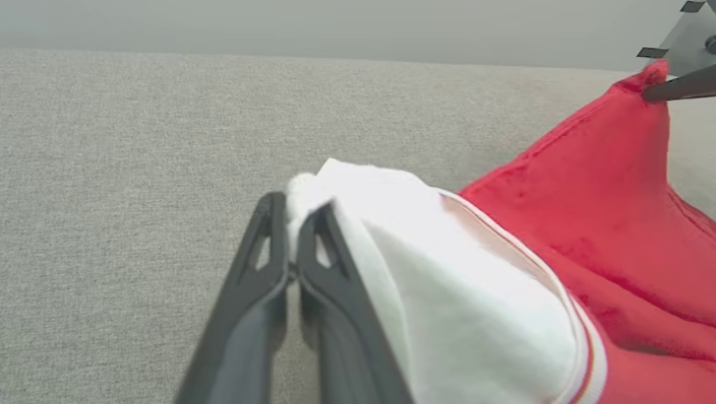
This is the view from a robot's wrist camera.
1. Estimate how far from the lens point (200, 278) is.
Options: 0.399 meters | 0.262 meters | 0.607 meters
0.262 meters
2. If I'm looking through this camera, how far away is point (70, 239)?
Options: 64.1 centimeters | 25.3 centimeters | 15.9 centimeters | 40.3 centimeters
25.3 centimeters
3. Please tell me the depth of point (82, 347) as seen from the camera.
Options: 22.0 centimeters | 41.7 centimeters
22.0 centimeters
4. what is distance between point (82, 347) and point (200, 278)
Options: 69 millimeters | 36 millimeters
69 millimeters
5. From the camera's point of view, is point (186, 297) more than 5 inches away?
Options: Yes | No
Yes
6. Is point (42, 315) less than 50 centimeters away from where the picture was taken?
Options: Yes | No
Yes
